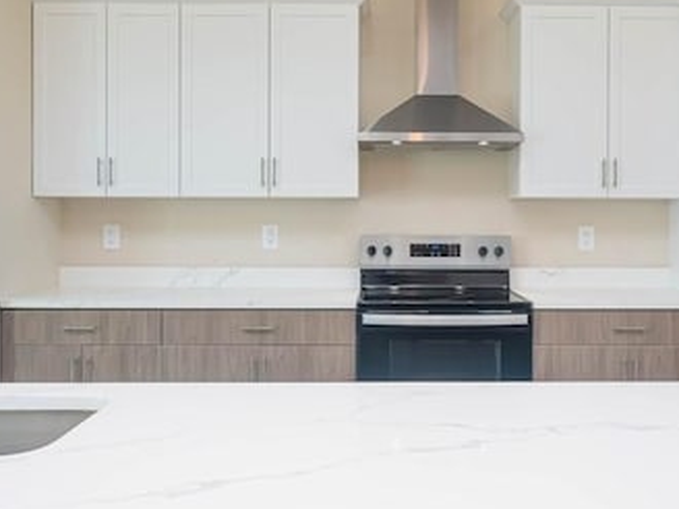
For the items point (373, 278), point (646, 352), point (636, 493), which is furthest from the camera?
point (373, 278)

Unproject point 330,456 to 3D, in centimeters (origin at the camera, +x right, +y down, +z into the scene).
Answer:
(-1, 30, 116)

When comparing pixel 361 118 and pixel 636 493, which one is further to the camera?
pixel 361 118

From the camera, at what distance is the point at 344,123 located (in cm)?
331

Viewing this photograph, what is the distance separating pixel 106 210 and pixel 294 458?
281 cm

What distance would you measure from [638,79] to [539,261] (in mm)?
966

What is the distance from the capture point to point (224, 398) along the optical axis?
152 centimetres

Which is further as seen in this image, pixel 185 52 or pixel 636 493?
pixel 185 52

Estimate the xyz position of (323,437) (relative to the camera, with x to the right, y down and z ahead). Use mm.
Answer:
(-21, 292, 1250)

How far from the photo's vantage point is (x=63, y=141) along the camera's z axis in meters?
3.40

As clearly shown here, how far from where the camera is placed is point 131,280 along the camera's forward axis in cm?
373

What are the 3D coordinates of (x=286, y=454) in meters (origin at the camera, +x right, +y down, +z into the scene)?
(-0.08, 0.30, 1.18)

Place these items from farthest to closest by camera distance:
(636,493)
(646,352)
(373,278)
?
(373,278), (646,352), (636,493)

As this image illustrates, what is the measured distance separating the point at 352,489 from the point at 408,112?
7.96ft

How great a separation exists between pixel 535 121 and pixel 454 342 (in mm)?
1037

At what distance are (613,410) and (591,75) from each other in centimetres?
220

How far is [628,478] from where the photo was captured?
103cm

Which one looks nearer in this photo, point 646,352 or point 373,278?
point 646,352

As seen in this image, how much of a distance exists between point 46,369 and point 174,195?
868 millimetres

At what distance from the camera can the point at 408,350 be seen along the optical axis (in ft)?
9.97

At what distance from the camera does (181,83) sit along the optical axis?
3.35 m

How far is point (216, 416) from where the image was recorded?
1.39m

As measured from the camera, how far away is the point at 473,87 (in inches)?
140
